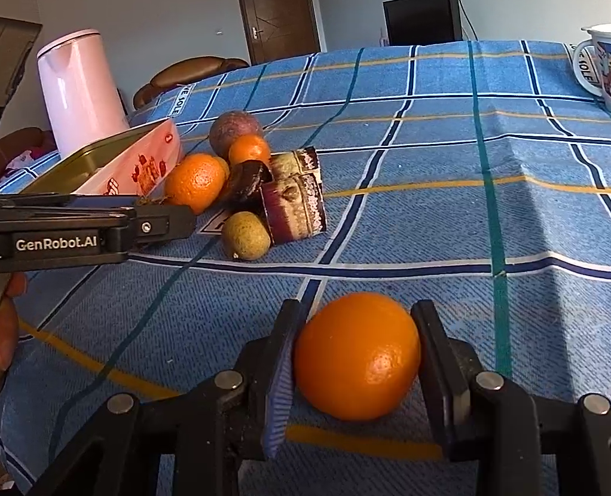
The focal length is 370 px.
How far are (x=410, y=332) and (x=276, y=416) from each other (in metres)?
0.04

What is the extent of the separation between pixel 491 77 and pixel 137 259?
16.55 inches

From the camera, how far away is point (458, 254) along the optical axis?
152mm

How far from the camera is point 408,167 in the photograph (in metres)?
0.24

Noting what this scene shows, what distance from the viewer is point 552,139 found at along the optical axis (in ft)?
0.74

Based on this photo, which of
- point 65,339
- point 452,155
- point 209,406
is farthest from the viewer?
point 452,155

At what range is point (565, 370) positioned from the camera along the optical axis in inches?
3.60

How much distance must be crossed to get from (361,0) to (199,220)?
3151mm

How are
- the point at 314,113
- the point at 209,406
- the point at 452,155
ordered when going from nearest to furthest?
the point at 209,406, the point at 452,155, the point at 314,113

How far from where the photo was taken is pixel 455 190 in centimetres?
19.8

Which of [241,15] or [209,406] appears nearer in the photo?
[209,406]

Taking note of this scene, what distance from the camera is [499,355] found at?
0.347 feet

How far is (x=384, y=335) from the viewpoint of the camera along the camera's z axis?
3.60 inches

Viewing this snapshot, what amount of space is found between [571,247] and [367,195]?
4.85 inches

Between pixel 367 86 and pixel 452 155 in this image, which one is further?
pixel 367 86

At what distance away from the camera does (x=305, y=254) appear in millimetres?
185

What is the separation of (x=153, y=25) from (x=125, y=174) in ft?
14.32

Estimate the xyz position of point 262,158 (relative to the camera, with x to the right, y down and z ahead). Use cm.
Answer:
(-3.5, -7.0, 28.4)

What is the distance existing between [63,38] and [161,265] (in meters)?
0.48

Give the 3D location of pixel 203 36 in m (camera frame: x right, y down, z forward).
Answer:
(-1.283, -2.435, 3.695)

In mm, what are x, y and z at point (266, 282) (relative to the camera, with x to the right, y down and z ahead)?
(-18, 16, 170)

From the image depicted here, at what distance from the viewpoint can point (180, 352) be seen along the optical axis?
14.4cm

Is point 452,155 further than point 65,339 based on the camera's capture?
Yes
